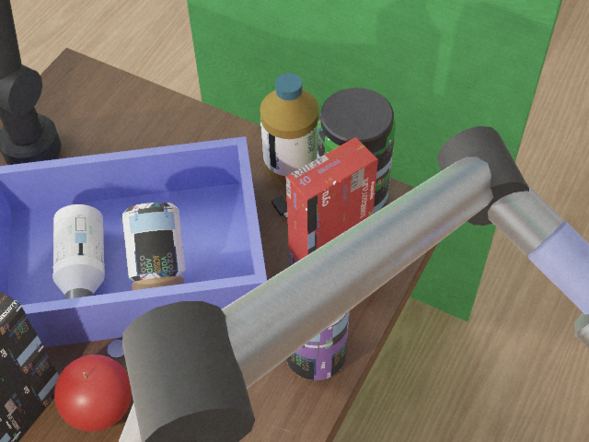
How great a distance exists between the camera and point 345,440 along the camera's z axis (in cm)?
171.2

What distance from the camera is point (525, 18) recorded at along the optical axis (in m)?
1.204

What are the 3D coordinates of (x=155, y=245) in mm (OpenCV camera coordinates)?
(-147, 26, 950)

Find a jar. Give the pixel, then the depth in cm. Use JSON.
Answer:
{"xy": [154, 245], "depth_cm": 95.0}

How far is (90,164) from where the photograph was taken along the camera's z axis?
1031mm

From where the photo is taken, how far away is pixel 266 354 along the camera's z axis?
470mm

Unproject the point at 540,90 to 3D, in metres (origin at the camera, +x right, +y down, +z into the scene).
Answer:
(0.608, -0.322, 2.221)

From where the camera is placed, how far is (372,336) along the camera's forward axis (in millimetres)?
979

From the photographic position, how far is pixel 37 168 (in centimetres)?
102.5

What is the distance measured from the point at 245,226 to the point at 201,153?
0.328 feet

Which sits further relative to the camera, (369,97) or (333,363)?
(369,97)

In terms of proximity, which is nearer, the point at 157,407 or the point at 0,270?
the point at 157,407

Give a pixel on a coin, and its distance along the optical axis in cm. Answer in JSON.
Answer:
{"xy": [116, 349], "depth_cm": 97.3}

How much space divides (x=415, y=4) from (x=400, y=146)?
0.314 meters

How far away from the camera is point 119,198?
1089mm

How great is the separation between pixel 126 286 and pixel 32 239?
0.441 feet

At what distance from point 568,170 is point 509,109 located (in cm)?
79.8

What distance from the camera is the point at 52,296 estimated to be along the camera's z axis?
1.011m

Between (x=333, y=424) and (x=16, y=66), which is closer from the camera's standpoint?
(x=333, y=424)
